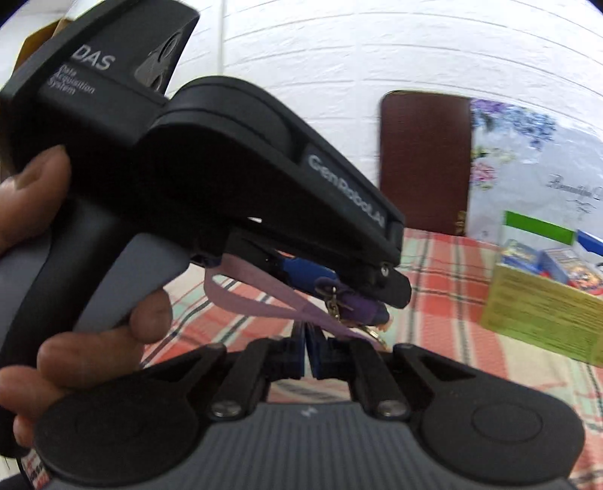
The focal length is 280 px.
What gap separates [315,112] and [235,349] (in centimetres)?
47.5

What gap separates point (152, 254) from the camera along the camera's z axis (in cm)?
7.6

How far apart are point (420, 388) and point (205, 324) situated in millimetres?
219

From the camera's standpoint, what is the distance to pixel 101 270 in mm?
66

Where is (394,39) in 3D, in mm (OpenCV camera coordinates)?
(162, -409, 385)

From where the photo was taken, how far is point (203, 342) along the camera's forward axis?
0.22 m

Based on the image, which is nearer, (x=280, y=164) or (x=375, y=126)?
(x=280, y=164)

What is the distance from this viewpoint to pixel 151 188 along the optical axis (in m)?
0.07

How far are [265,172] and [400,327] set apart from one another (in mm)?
207

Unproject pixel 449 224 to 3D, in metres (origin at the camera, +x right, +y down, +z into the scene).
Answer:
(0.257, -0.064, 0.463)

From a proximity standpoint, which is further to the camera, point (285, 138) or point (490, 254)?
point (490, 254)

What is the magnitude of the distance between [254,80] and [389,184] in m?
0.37

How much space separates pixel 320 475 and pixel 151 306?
6.7cm

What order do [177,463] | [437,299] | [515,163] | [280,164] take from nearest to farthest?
[177,463] < [280,164] < [437,299] < [515,163]

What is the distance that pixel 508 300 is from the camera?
203 mm

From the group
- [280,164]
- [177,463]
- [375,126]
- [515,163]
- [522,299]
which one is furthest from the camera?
[375,126]

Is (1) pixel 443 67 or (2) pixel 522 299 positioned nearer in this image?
(2) pixel 522 299

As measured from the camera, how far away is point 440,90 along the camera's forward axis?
1.294 feet

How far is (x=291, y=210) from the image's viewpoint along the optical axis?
0.08 meters

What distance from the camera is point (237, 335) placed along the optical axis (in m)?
0.23

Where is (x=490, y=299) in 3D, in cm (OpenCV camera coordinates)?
(16.7, 3.6, 21.5)

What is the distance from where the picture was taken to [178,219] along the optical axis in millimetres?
77

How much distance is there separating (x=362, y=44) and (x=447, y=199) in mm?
336
